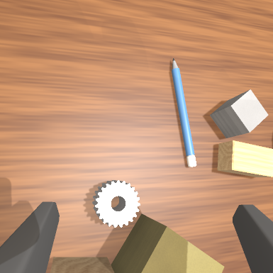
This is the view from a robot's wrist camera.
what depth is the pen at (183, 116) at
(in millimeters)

188 mm

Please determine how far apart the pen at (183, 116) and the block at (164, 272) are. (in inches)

4.8 in

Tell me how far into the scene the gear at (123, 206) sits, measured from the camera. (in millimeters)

148 mm

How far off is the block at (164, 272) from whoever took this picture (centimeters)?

11.8 cm

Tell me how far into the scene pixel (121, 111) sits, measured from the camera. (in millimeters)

178 mm

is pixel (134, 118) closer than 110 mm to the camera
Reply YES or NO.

NO

